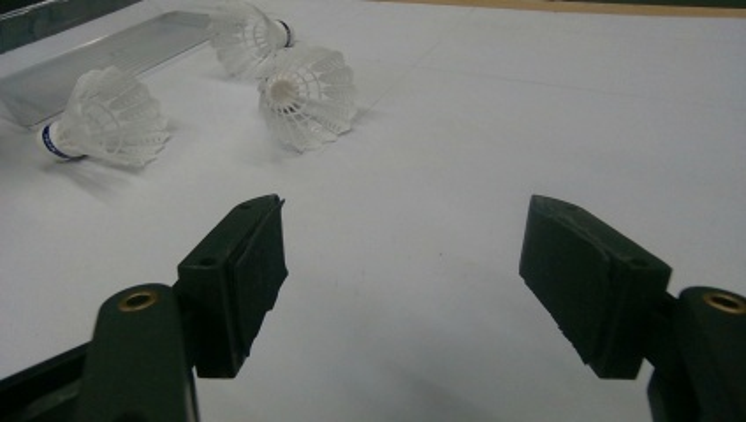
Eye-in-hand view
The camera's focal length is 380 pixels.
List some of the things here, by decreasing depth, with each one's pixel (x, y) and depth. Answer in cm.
clear plastic tray: [32, 95]; 35.7 cm
white shuttlecock: [241, 36]; 32.1 cm
white shuttlecock: [111, 116]; 26.4 cm
white shuttlecock: [307, 95]; 23.6 cm

